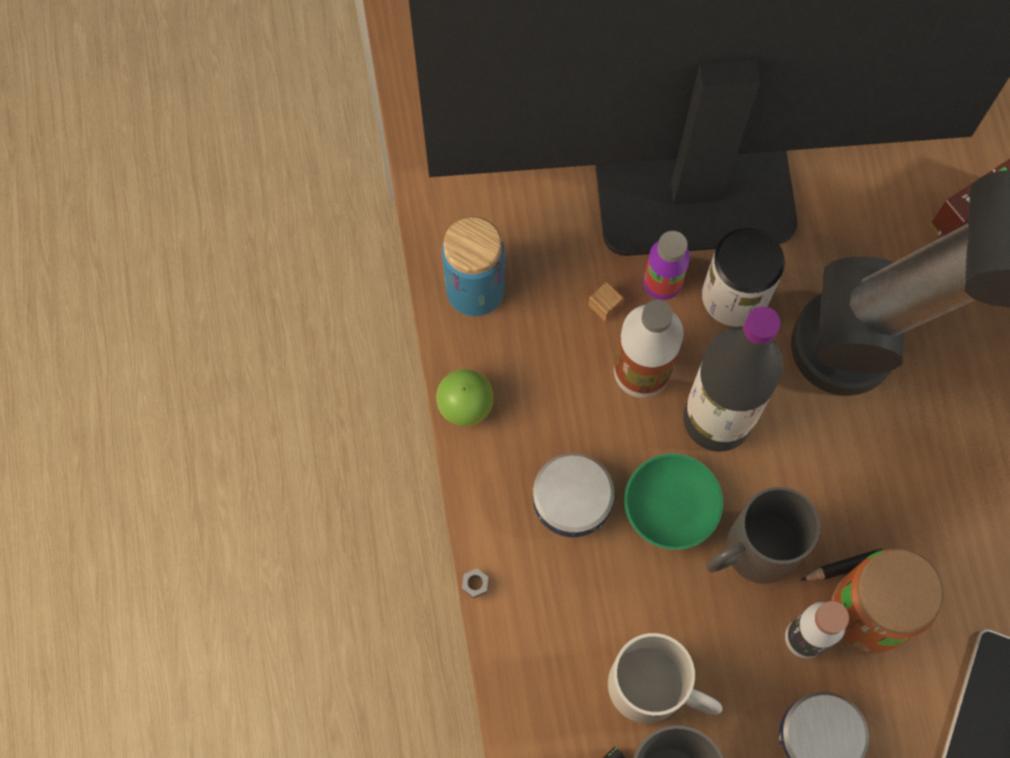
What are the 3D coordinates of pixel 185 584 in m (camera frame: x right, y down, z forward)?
(-0.482, 0.310, 2.249)

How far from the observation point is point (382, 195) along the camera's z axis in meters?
2.447

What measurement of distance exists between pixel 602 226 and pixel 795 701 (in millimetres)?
560

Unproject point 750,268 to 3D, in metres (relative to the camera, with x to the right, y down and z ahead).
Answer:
(0.256, -0.115, 1.552)

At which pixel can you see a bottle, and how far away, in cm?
(816,629), 143.0 cm

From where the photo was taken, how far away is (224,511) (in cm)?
228.3

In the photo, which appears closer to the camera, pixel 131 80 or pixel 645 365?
pixel 645 365

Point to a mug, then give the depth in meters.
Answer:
[655, 680], 1.526 meters

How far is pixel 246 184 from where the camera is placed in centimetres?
245.4

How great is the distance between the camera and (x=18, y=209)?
2441 mm

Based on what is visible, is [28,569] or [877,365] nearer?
[877,365]

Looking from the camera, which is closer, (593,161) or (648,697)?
(648,697)

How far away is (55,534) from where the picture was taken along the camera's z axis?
227.3 centimetres

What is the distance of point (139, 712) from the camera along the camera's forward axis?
2.190 metres

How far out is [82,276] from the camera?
2404 mm

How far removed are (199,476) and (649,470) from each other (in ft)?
3.126

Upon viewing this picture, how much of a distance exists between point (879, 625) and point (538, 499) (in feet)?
1.196

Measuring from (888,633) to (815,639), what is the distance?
7.0 cm

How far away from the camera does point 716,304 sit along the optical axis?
161.1 centimetres
